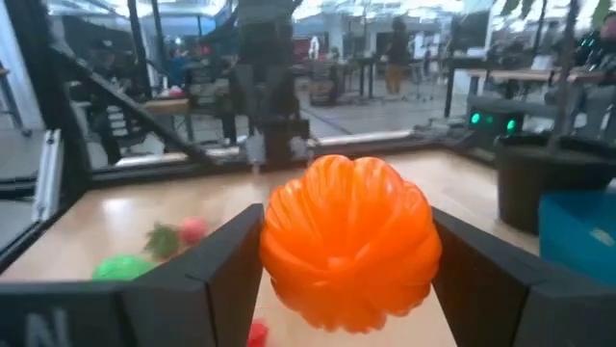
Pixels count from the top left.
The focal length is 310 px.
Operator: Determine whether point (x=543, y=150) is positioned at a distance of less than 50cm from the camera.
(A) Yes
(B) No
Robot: (A)
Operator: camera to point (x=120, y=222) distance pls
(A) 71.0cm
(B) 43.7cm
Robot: (B)
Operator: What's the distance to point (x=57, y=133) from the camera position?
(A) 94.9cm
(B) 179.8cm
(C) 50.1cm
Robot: (C)
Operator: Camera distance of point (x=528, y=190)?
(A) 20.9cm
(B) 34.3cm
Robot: (B)
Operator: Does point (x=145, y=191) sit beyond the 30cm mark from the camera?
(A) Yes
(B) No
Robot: (A)
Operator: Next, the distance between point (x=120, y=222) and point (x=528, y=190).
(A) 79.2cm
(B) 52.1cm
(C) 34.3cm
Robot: (B)
